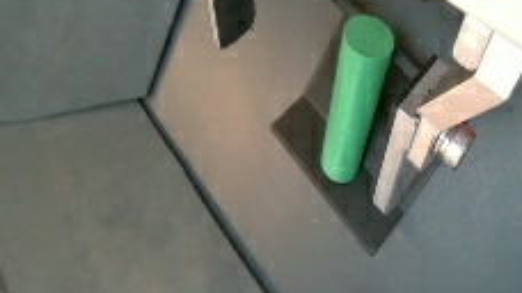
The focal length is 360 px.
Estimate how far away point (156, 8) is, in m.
0.39
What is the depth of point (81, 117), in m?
0.44
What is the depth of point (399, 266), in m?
0.31
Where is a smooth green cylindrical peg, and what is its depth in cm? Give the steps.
Pixel: (367, 46)
Edge pixels: (334, 96), (377, 103)
Apparent span = sqrt((377 - 334)^2 + (103 - 96)^2) = 44 px
Actual span ≈ 2.9 cm
Distance = focal length * actual span / apparent span = 360 * 2.9 / 44 = 23.7 cm
